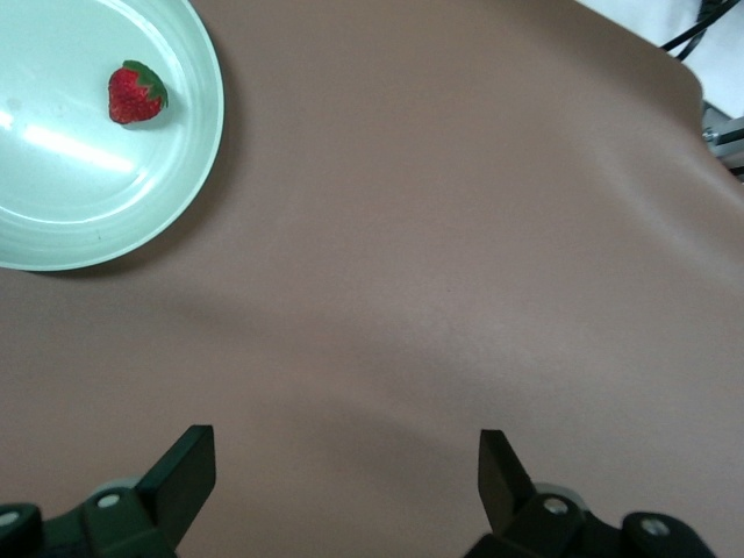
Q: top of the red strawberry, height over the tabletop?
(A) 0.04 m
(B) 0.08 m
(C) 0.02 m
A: C
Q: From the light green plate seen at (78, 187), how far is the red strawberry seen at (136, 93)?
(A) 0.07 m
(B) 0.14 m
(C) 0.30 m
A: A
